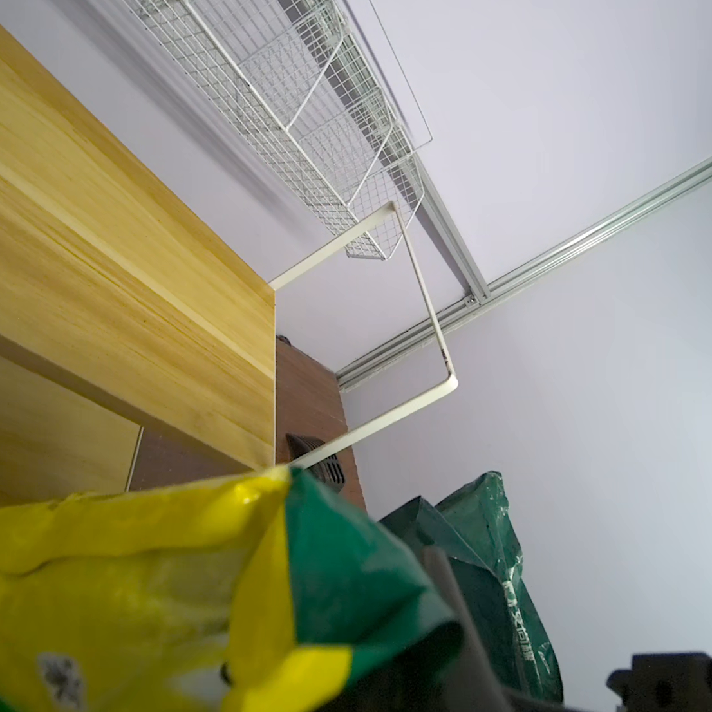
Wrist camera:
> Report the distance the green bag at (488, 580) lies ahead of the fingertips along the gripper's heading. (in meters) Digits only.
0.090
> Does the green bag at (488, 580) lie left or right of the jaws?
right
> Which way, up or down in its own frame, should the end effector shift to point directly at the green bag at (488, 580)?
down
